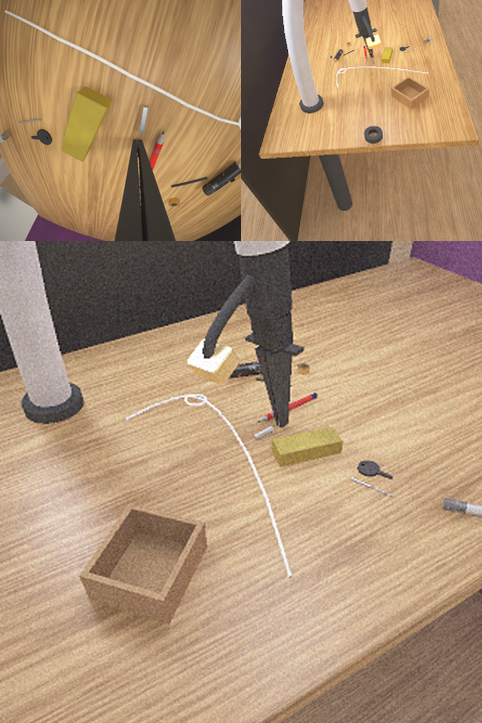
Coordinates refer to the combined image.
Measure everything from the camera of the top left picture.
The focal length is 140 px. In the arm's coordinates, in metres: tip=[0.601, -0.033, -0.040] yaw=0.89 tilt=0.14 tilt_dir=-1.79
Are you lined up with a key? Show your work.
Key: at (43, 137)
Where the gripper would land: (137, 142)
Error right in the picture ≈ -0.144 m
Error up in the picture ≈ -0.010 m, ignoring height (the point only appears above the landing spot because of the viewpoint)
Picture right, in the arm's axes = (cos(yaw), sin(yaw)) = (cos(0.89), sin(0.89)) = (0.629, 0.777)
Picture up, in the arm's axes = (-sin(yaw), cos(yaw)) = (-0.777, 0.629)
Move = error right · picture right + error up · picture up = -0.144 · (0.629, 0.777) + (-0.010) · (-0.777, 0.629) = (-0.083, -0.118) m
New position = tip + move = (0.601, -0.033) + (-0.083, -0.118) = (0.518, -0.151) m
Distance to move = √((-0.083)² + (-0.118)²) = 0.144 m
Lined up (within 0.02 m)? 0.144 ≥ 0.02, so no
